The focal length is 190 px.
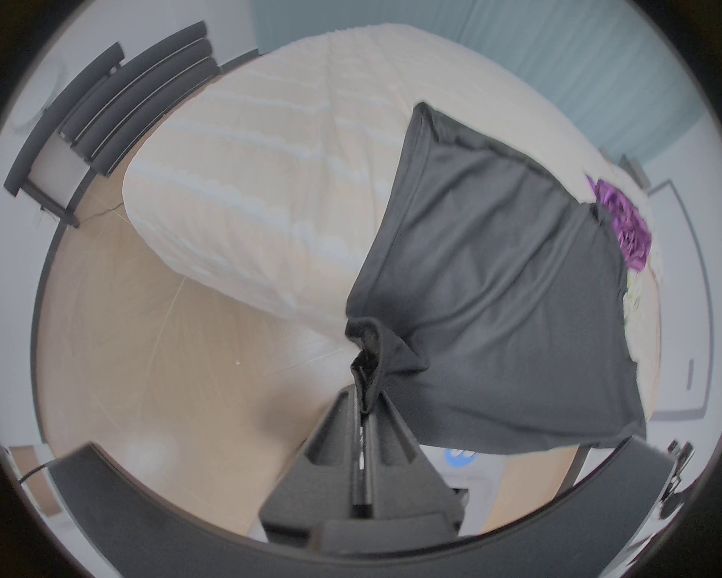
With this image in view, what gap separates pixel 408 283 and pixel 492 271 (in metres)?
0.08

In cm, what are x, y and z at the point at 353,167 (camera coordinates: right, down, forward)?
(-0.7, -11.7, 17.0)

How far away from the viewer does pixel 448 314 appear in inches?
6.17

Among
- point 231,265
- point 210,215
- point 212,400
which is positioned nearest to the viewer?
point 210,215

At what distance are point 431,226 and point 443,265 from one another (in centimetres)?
3.5

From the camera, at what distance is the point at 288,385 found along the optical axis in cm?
51.8

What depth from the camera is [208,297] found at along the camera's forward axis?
1.738ft

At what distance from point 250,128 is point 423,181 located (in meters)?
0.21

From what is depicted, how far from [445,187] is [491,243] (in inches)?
2.76

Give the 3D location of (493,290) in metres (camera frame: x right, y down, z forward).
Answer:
(0.120, 0.001, 0.155)

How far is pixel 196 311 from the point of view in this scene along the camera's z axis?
0.52m

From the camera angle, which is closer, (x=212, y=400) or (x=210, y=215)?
(x=210, y=215)

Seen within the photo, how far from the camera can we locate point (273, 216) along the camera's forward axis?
15.2 centimetres

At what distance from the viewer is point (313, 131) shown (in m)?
0.18

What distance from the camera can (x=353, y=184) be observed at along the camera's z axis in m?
0.17

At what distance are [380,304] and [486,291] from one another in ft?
0.31

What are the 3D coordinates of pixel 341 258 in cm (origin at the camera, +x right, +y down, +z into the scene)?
(-1.5, -2.5, 15.5)

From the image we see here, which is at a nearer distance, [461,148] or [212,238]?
[212,238]

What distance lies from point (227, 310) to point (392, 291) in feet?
1.89

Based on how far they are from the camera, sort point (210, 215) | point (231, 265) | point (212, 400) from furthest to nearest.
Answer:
point (212, 400), point (231, 265), point (210, 215)

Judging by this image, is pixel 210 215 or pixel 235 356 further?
pixel 235 356

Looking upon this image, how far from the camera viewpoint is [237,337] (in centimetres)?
52.3

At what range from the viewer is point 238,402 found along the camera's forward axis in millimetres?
487
